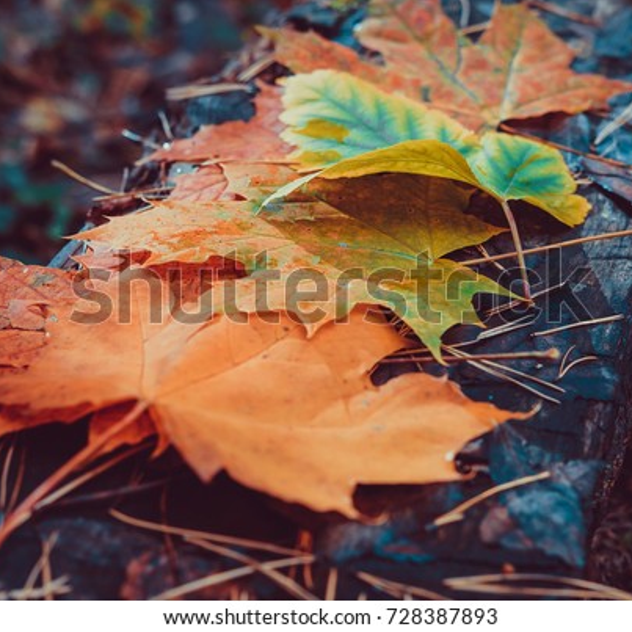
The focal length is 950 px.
Checking: how far is the orange maple leaf seen at <206, 389> from the green maple leaf seen at <330, 251>? Just about 5.8 cm.
Which is closer to the camera if you compare the green maple leaf seen at <330, 251> and the orange maple leaf seen at <206, 389>? Pretty sure it's the orange maple leaf.
